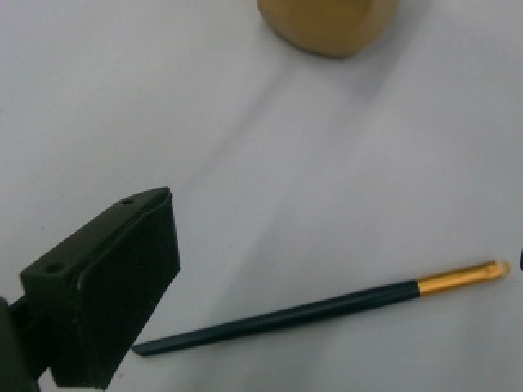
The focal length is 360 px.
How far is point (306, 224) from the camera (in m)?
0.154
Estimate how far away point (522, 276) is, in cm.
14.9
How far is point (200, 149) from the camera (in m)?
0.165
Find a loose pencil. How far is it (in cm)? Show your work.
Position in the image: (317, 304)
Edge pixels: (137, 352), (509, 266)
Size in the image = √((509 - 137)² + (352 - 266)²) = 382 px
Real size ≈ 15.0 cm
Depth = focal length × real size / size in the image = 360 × 15.0 / 382 = 14.1 cm
